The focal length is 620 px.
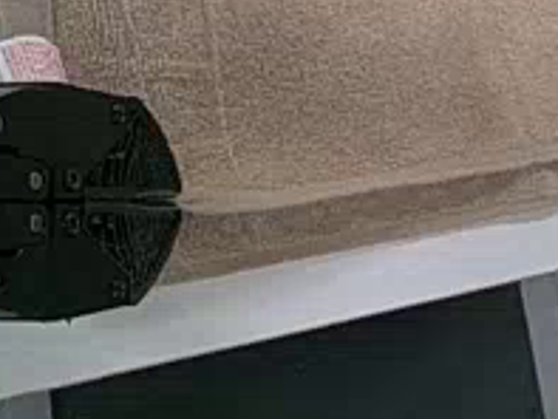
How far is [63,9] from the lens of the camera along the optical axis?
0.773ft

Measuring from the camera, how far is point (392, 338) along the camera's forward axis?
74.9cm

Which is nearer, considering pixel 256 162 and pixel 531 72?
pixel 256 162

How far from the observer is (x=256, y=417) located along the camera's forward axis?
0.684 metres

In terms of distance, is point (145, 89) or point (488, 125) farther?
point (488, 125)

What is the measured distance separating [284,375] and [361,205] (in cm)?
48.3

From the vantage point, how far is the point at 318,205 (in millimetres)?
251

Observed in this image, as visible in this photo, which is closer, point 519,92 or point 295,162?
point 295,162

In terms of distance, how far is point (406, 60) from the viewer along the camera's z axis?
276mm

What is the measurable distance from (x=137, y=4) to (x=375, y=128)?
107 millimetres

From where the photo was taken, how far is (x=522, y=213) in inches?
11.35

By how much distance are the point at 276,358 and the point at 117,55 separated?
515 mm

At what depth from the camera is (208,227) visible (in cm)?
23.4

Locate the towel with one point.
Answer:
[465,35]

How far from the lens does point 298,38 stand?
26.1cm

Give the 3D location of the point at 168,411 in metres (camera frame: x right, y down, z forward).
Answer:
(-0.109, 0.207, 0.658)

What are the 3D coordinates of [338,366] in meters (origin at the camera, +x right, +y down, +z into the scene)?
(0.072, 0.185, 0.722)

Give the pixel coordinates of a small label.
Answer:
(32, 60)

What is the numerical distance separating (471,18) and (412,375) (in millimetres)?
552
